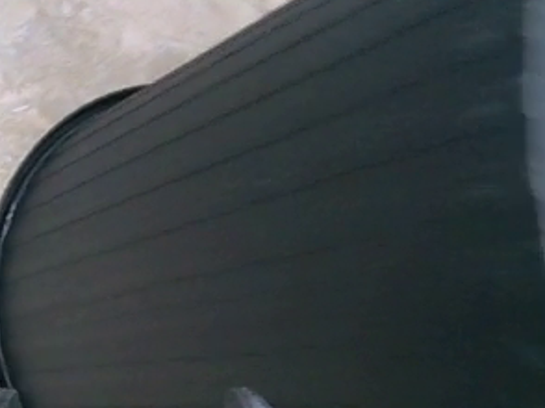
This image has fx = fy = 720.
How far back is the spot at pixel (319, 182) relative to the spot at pixel (449, 99), as seen by the camera (millimeters)? Answer: 24mm
depth from camera for the spot at pixel (149, 214)
(in millimeters) Answer: 233mm
From this vantage point, how far off is the spot at pixel (490, 325) (millimeters)? Answer: 143mm
Let me check the distance from the spot at pixel (149, 214) to the spot at pixel (210, 373). (in millimeters) Answer: 57mm
For this image, determine the depth of the spot at pixel (390, 193). (in millimeters) Answer: 161mm
closer one? the spot at pixel (210, 373) / the spot at pixel (32, 395) Answer: the spot at pixel (210, 373)
How far apart, point to point, are the spot at pixel (449, 99) and the spot at pixel (319, 182) (millimeters)? Answer: 37mm
